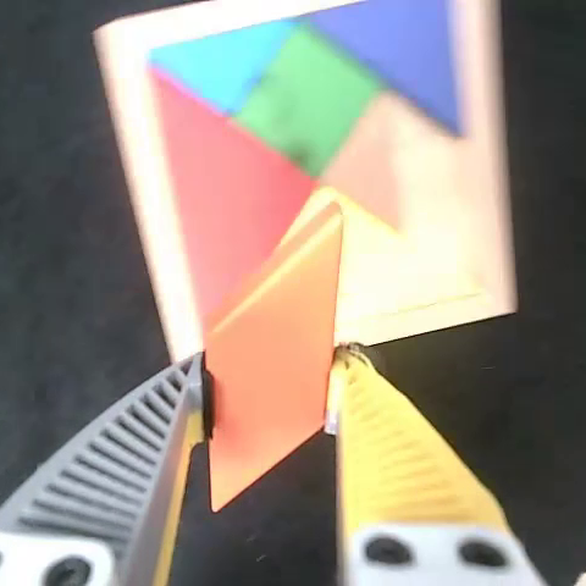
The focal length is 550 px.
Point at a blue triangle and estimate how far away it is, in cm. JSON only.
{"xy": [219, 66], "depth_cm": 17.6}
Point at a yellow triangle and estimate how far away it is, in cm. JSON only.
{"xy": [387, 277], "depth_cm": 19.2}
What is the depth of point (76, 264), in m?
0.19
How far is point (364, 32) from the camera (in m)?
0.17
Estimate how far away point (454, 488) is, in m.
0.09
